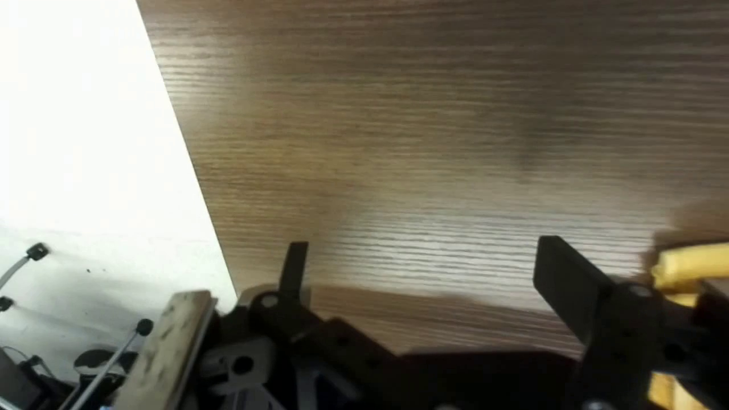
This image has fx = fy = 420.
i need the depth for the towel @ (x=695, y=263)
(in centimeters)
17.3 cm.
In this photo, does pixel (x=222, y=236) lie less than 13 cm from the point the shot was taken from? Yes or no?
No.
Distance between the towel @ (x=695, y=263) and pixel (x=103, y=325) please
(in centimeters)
191.9 cm.
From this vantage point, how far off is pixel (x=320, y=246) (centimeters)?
22.1 cm.
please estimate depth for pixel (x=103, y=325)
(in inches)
64.5 in.
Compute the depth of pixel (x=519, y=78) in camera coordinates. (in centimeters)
14.9 cm.
